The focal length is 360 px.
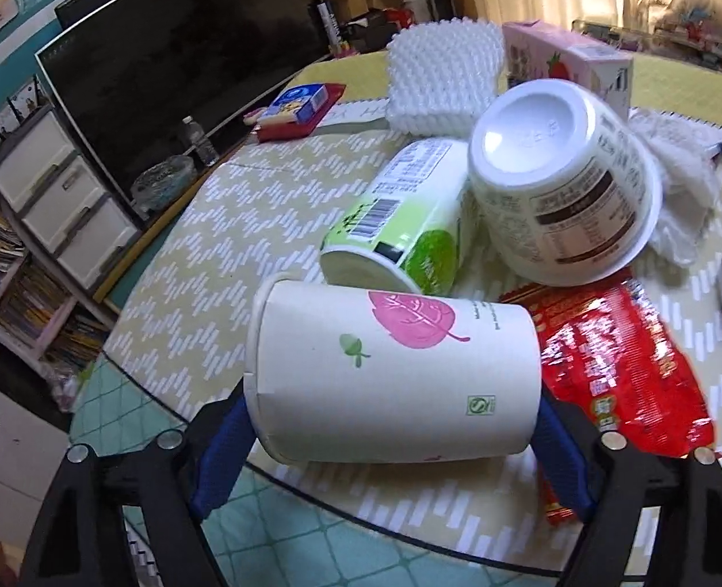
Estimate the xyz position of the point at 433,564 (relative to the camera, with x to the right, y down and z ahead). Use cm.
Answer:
(2.4, 10.2, 10.2)

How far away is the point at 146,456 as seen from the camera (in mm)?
66

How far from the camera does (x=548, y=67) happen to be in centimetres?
17.0

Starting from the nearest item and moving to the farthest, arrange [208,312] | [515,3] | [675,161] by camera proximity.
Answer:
[675,161], [208,312], [515,3]

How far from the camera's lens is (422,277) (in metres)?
0.129

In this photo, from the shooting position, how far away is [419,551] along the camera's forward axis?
0.107 metres

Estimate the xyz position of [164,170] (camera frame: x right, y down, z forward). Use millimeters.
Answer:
(-788, -472, 1191)

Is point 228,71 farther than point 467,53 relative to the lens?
Yes

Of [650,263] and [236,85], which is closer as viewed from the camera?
[650,263]

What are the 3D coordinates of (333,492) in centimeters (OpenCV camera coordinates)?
(-1.3, 8.3, 13.1)

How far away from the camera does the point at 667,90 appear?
0.203 meters

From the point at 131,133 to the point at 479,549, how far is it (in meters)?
1.579

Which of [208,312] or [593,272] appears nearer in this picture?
[593,272]

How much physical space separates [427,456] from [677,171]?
0.595ft

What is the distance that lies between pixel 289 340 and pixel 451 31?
237 mm

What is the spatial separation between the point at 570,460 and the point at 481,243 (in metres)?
0.134

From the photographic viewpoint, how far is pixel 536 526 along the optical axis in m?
0.098

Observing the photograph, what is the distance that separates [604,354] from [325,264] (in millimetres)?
119

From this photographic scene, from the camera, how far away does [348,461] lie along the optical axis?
102 mm

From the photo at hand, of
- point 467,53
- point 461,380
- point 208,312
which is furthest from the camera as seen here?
point 208,312

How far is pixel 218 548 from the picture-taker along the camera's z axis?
127mm

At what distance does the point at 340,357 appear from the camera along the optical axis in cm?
9.2

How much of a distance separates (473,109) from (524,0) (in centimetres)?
267.0
